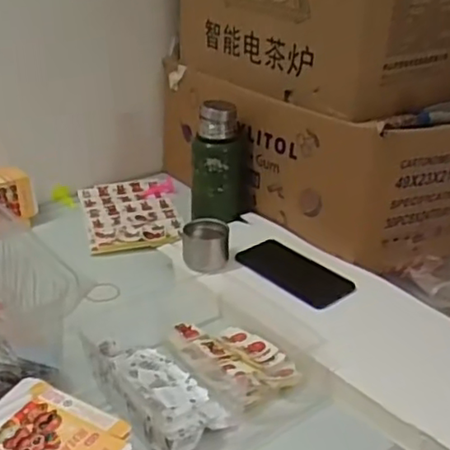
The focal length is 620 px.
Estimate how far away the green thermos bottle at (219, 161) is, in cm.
94.5
